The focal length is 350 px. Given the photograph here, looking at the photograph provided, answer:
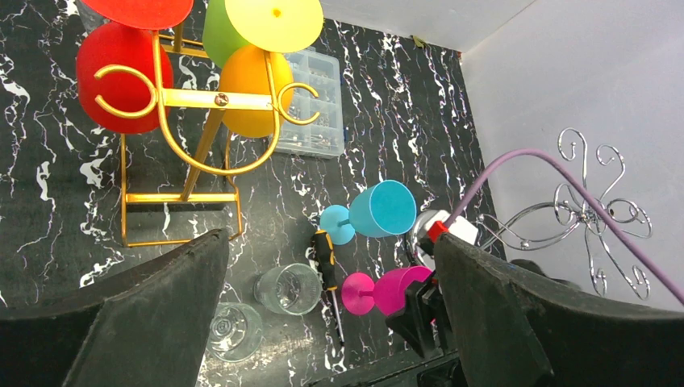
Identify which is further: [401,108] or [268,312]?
[401,108]

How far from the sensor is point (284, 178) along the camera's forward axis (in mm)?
617

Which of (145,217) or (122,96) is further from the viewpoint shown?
(145,217)

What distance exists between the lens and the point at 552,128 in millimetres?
780

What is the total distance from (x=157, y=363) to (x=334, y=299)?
0.53 metres

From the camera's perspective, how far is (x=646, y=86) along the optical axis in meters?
0.64

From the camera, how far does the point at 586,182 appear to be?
73.0 centimetres

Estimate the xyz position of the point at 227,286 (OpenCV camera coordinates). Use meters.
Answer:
(-0.164, 0.138, 0.529)

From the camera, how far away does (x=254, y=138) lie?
60.7cm

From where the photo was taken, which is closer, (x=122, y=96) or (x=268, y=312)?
(x=122, y=96)

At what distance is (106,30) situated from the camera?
0.28 m

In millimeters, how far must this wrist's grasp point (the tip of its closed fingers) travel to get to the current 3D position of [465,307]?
60

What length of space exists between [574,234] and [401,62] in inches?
21.69

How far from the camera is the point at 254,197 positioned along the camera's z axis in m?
0.58

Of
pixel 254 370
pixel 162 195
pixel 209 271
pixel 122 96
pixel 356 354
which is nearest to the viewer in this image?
pixel 209 271

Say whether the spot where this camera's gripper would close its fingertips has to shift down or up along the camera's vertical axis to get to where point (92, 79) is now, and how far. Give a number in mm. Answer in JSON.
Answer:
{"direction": "up", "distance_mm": 117}

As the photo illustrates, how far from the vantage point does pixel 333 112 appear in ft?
2.15

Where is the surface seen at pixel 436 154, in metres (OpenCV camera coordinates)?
(0.239, -0.099, 0.826)

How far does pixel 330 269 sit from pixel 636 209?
593 mm

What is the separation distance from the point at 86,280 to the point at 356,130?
52.1 cm

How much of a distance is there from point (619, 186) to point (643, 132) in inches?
4.24

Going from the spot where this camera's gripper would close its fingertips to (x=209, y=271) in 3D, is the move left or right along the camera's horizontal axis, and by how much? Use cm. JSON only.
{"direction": "left", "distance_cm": 4.4}

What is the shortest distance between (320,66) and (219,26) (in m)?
0.33

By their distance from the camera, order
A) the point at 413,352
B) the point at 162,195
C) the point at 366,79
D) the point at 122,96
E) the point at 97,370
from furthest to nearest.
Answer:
the point at 366,79 → the point at 413,352 → the point at 162,195 → the point at 122,96 → the point at 97,370

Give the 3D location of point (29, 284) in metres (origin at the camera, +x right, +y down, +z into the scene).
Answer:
(-0.372, 0.106, 0.418)

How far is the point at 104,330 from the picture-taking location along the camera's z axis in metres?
0.07

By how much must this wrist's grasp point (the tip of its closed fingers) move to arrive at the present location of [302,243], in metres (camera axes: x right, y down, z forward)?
(-0.056, 0.064, 0.456)
